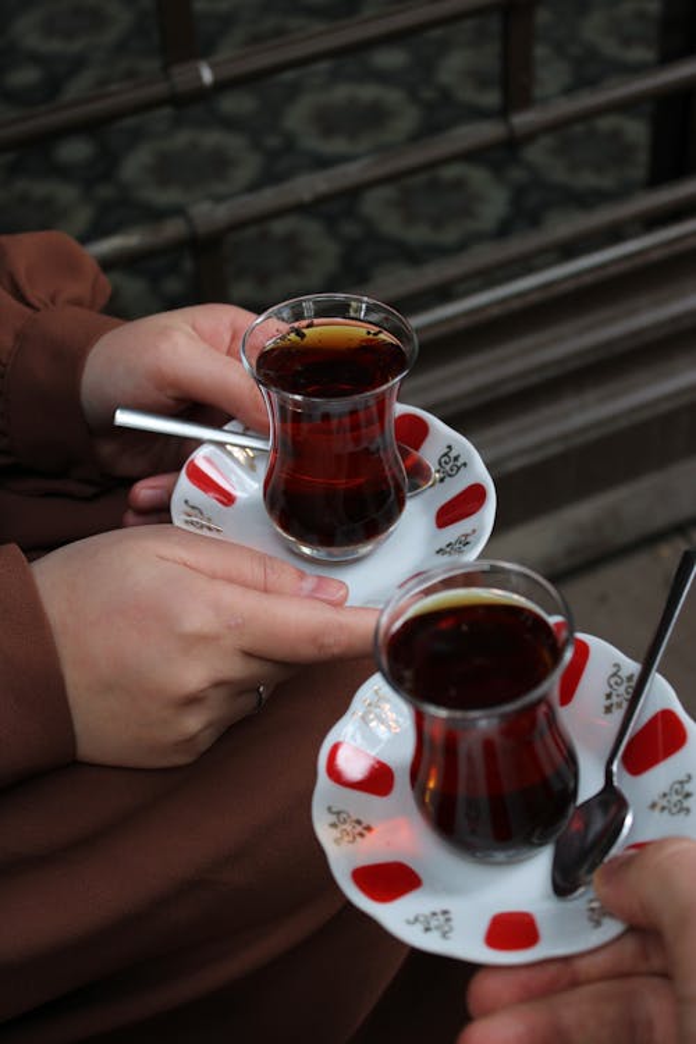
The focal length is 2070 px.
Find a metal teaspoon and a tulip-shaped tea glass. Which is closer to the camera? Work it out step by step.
Metal teaspoon: at (226, 437), depth ~ 73.9 cm
Tulip-shaped tea glass: at (485, 703), depth ~ 58.8 cm
Compare the depths: 58.8 < 73.9
Closer to the camera: tulip-shaped tea glass
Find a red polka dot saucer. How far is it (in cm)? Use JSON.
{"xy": [405, 549], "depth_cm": 71.1}
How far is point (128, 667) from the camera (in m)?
0.639
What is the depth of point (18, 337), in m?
0.752
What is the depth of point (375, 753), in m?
0.625
